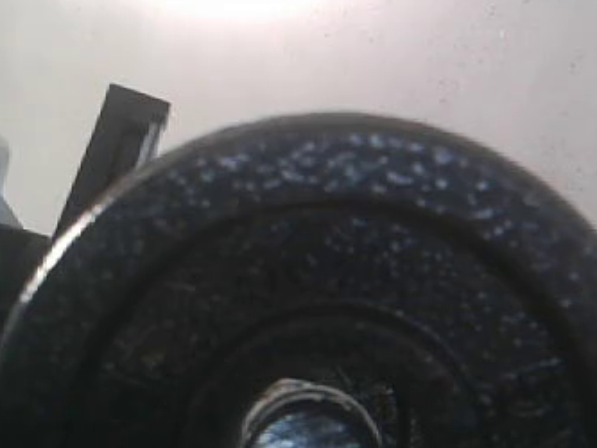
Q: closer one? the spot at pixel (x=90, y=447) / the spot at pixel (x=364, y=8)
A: the spot at pixel (x=90, y=447)
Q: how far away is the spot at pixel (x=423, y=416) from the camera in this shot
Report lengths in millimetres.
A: 100 mm
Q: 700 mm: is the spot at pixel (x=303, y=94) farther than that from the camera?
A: no
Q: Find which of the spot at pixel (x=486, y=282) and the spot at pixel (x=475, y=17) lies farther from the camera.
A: the spot at pixel (x=475, y=17)
